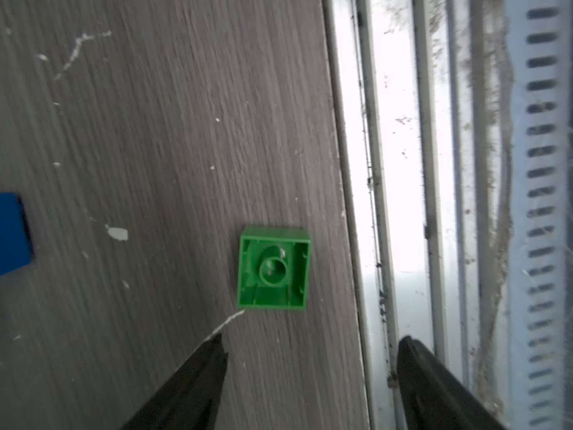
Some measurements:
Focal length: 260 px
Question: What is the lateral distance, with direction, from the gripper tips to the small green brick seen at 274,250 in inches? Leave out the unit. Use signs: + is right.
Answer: -0.6

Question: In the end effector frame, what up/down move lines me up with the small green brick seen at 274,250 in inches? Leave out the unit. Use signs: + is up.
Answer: 0.7

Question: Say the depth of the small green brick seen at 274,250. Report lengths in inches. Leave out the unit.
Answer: 4.8

